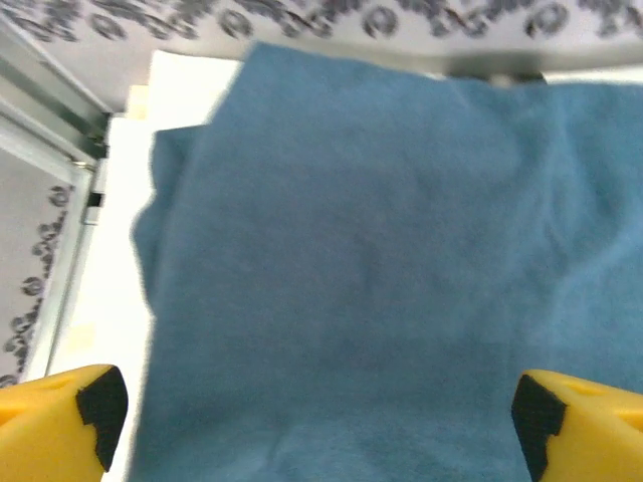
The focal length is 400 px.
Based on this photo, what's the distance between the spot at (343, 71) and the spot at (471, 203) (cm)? Around 7.8 centimetres
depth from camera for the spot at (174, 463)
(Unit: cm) Around 13.7 centimetres
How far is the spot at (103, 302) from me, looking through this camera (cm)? Around 17.3 centimetres
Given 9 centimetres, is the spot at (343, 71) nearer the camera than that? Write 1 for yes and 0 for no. 0
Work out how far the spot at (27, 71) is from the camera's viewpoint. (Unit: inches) Around 7.5 inches
